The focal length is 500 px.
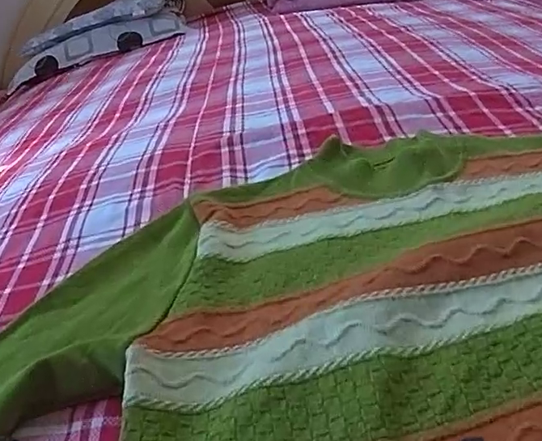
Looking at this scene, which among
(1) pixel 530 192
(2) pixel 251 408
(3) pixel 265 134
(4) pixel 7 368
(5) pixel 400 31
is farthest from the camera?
(5) pixel 400 31

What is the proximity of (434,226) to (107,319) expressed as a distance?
23.1 cm

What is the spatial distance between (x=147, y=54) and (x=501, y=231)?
1.137 metres

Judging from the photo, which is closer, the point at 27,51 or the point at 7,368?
the point at 7,368

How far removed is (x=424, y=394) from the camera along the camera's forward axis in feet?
0.691

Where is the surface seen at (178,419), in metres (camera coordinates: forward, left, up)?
(0.229, 0.046, -0.098)

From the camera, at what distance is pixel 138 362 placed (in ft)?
0.833

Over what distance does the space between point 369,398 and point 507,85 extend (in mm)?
489

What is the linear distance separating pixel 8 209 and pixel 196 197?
0.938 ft

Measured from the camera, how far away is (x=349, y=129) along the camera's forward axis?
50.8 centimetres

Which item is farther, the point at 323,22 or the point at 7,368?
the point at 323,22

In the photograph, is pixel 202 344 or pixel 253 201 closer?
pixel 202 344

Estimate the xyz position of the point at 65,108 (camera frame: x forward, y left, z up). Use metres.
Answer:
(0.967, 0.424, 0.249)

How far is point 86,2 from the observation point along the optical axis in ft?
5.356

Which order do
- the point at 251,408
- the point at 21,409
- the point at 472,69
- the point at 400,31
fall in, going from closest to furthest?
the point at 251,408 → the point at 21,409 → the point at 472,69 → the point at 400,31

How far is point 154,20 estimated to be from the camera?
142.7cm

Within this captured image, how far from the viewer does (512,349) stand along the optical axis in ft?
0.716

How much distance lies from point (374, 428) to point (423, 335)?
0.062 meters

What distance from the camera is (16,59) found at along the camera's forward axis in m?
1.713

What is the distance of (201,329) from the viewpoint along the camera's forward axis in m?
0.283

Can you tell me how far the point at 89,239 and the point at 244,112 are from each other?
0.287 m

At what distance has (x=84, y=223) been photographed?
1.492 ft

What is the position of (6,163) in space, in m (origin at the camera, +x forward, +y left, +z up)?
(0.737, 0.434, 0.109)
